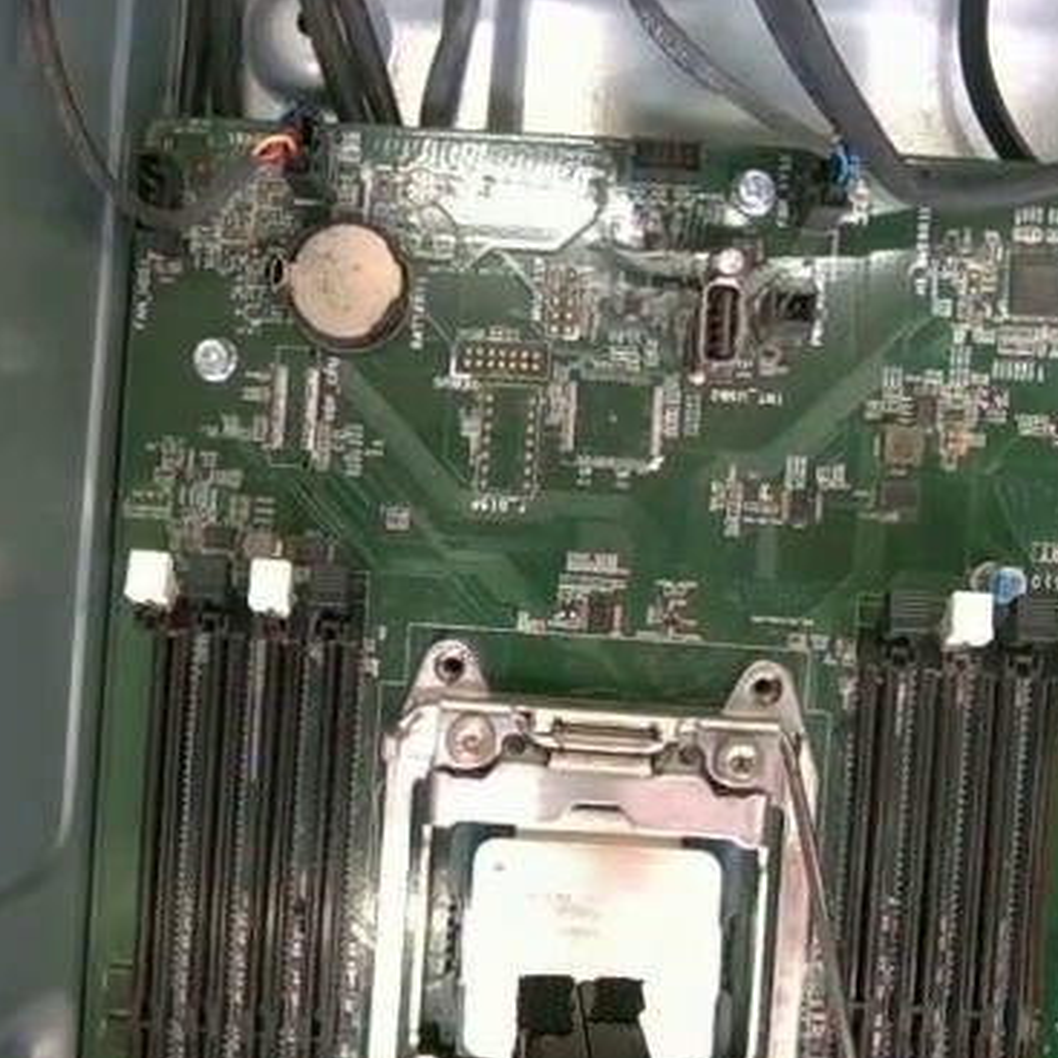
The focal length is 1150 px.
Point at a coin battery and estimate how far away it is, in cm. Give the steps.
Pixel: (350, 286)
Endpoints: (345, 223), (345, 353)
Size in pixels = 353 - 223 = 130 px
Real size ~ 2.3 cm
Depth = focal length * real size / size in pixels = 1150 * 2.3 / 130 = 20.3 cm
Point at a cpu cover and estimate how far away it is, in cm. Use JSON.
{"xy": [583, 736], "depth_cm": 19.7}
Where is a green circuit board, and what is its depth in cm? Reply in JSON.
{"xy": [811, 485], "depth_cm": 20.3}
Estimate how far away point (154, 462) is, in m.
0.207
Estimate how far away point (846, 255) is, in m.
0.203
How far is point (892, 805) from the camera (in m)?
0.199
